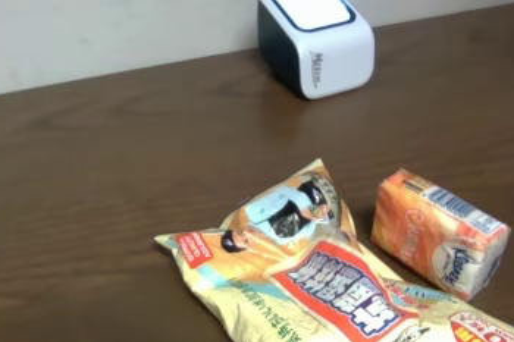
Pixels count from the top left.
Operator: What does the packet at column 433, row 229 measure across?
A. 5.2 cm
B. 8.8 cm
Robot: A.
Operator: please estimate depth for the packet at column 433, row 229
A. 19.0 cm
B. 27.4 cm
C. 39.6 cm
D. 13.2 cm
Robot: B.
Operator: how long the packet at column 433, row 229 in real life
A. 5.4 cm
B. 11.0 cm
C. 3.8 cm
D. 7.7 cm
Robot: D.
